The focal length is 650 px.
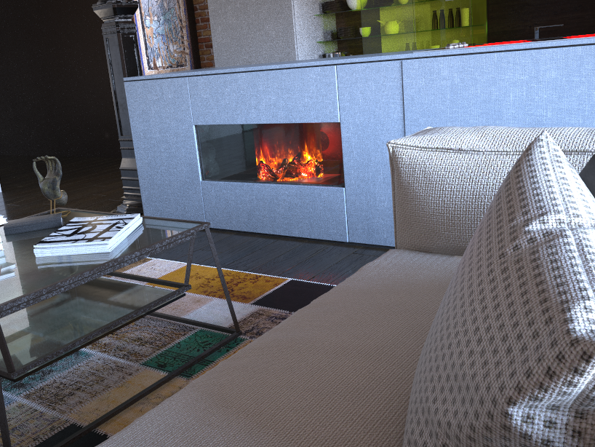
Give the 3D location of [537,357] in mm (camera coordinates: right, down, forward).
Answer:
(182, 101, 497)

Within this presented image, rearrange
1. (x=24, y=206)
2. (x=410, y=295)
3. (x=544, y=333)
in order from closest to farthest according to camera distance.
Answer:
(x=544, y=333) → (x=410, y=295) → (x=24, y=206)

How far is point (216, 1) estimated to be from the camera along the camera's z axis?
589 centimetres

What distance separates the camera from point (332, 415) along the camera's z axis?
3.00ft

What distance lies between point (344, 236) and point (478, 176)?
1.50m

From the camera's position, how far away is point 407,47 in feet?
17.6

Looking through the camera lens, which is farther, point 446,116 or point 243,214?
point 243,214

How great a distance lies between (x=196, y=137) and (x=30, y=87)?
4.59 m

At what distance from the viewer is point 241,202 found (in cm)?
330

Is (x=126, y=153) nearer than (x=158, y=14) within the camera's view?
Yes

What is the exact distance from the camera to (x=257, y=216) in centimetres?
327

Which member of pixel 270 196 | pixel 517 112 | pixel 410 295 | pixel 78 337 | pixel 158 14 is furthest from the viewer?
pixel 158 14

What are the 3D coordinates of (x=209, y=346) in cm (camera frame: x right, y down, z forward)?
(-28, 39, 206)

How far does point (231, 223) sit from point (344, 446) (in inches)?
102

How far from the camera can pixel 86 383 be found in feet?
6.20

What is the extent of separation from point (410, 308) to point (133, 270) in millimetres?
1898

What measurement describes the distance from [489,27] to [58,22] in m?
4.25

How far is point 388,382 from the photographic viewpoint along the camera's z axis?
38.6 inches

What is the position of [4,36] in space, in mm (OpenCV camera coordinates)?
(-3304, -2108, 7136)

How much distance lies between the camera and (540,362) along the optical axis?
1.60ft

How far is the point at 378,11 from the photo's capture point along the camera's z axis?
5.41 m

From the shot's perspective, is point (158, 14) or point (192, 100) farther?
point (158, 14)

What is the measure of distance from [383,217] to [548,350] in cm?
240
